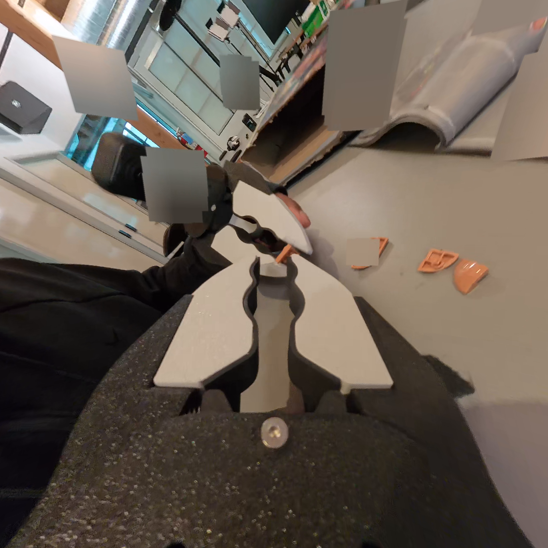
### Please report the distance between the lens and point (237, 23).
~152.5 in

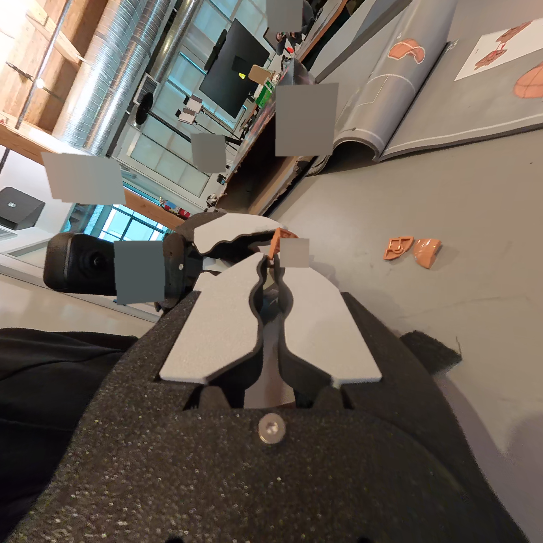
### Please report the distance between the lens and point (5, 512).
~6.2 in

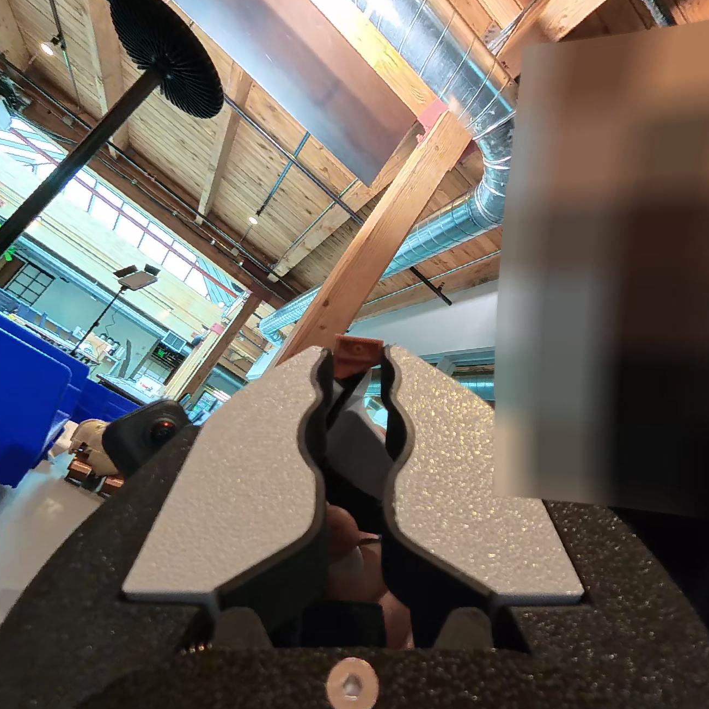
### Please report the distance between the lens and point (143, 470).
~3.2 in

